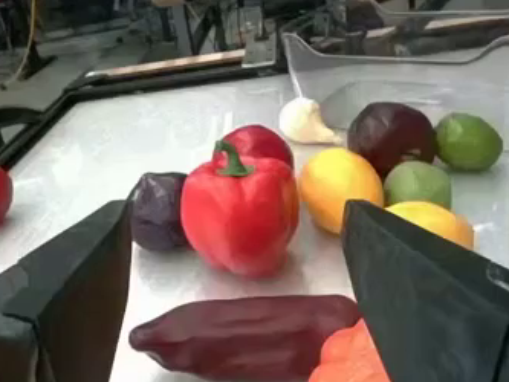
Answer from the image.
**Reading the image from its left edge, does the orange fruit seen at (439, 219) come later than the red-orange tomato seen at (347, 381)?**
yes

**If a marble started at the orange fruit seen at (439, 219) and rolled straight toward the left edge of the photo, would it cross the photo's centre line?**
yes

**If objects in the photo were listed from top to bottom, which of the orange fruit seen at (439, 219) or the red-orange tomato seen at (347, 381) would come later?**
the red-orange tomato

**Seen from the wrist camera, if a straight sideways move brings the gripper against the red-orange tomato seen at (347, 381), which side of the red-orange tomato seen at (347, 381), right or left, gets touched?**
left

